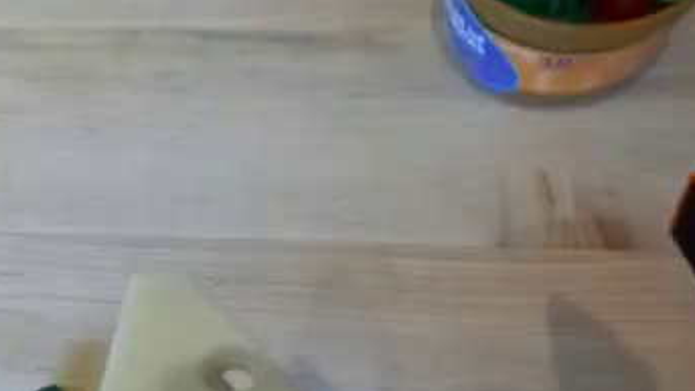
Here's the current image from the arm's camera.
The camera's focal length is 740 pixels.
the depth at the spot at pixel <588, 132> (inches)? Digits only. 17.9
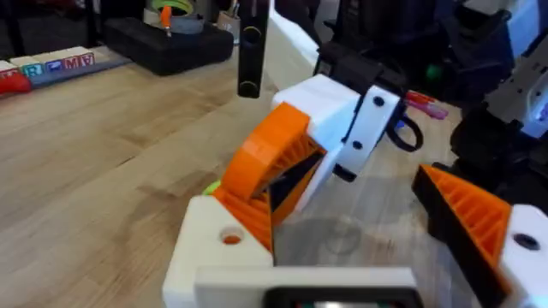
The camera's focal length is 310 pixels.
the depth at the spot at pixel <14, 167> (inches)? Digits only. 13.8
